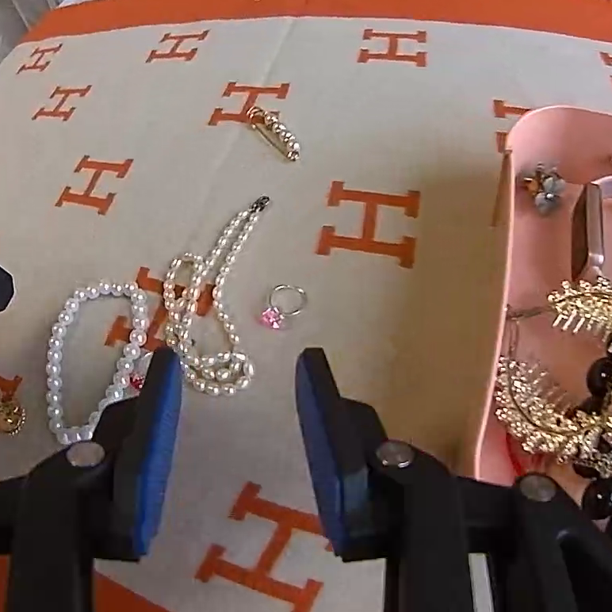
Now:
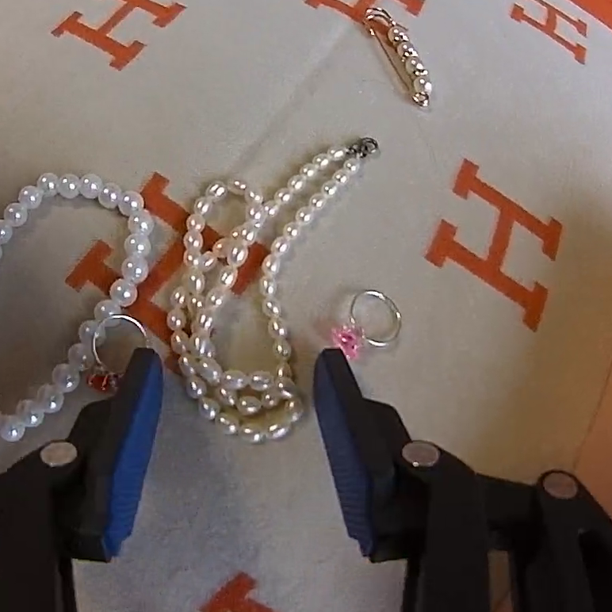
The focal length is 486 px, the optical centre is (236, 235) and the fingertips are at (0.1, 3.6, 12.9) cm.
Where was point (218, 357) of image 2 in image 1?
[197, 352]
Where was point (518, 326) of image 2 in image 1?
[396, 269]
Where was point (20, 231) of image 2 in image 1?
[70, 327]
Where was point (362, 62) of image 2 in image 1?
[251, 148]
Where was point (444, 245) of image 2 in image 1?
[328, 240]
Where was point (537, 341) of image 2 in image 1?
[414, 273]
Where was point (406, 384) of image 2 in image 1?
[320, 332]
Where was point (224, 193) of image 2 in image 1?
[181, 263]
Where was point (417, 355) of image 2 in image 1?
[324, 312]
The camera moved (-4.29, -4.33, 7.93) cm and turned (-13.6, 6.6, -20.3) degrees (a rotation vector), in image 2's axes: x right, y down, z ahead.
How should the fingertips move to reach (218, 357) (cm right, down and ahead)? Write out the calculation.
In image 1: (197, 352)
Lens distortion: small
Without the rotation = (197, 352) rotated by (13.6, -6.6, 20.3) degrees = (124, 207)
Shift in y = 207 − 357 = -150 px
Pixels from centre = 207 − 235 = -28 px
Depth = (focal length × move down − pixels from centre × move ahead) ÷ shift = (486 × (-4.33) − (-28) × 7.93) ÷ (-150) = (-2104.38 − (-222.04)) ÷ (-150) = -1882.34 ÷ (-150) = 12.5 cm
Right of the camera = (x − centre x) × depth ÷ focal length = (218 − 236) × 12.5 ÷ 486 = -0.5 cm
Down from the camera = (y − centre y) × depth ÷ focal length = (357 − 235) × 12.5 ÷ 486 = 3.1 cm
From the fingertips = (right, down, depth) − fingertips = (-0.5, 3.1, 12.5) − (0.1, 3.6, 12.9) = (-0.6, -0.5, -0.4) cm
If I closed now, would that point be between the fingertips? yes
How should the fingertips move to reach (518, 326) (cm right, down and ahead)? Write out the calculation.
In image 1: (396, 269)
Lens distortion: too large to triangulate
Depth by eye ≈ 13.2 cm
Right of the camera ≈ 8.8 cm
Down from the camera ≈ 2.8 cm
From the fingertips = (right, down, depth) − fingertips = (8.8, 2.8, 13.2) − (0.1, 3.6, 12.9) = (8.7, -0.8, 0.3) cm
If I closed now, would that point be between the fingertips? no
